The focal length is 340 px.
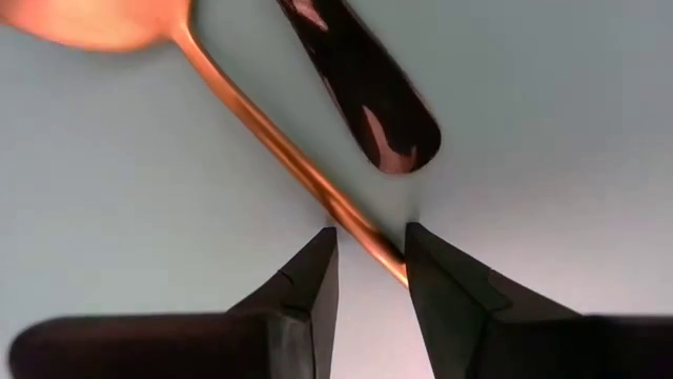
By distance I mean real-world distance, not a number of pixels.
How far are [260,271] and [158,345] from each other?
0.091 m

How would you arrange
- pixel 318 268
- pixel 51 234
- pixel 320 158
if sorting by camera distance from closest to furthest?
pixel 318 268
pixel 320 158
pixel 51 234

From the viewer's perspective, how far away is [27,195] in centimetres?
11.0

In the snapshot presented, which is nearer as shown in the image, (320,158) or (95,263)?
(320,158)

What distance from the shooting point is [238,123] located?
0.300 feet

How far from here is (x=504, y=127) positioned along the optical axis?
0.288 ft

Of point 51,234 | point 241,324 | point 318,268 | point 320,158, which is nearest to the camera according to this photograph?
point 241,324

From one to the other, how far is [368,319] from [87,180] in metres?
0.111

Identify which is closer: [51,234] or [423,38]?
[423,38]

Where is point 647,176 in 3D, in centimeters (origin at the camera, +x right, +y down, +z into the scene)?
(8.6, -0.3, 9.3)

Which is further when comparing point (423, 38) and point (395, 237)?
point (395, 237)

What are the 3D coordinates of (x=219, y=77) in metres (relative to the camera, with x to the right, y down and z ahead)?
(-0.029, -0.027, 0.083)

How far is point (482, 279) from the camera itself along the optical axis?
0.070 m

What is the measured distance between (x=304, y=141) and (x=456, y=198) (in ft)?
0.158

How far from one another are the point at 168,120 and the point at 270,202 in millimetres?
37

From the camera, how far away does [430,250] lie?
0.084 m

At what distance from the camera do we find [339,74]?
0.269 feet

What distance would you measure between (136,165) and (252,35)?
5.5 cm

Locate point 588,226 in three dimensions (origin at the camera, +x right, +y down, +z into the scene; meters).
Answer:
(0.078, 0.012, 0.104)

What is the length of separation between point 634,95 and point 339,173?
0.247ft

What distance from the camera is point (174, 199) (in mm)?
108

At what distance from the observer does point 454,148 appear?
9.2cm

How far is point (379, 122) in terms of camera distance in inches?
3.48
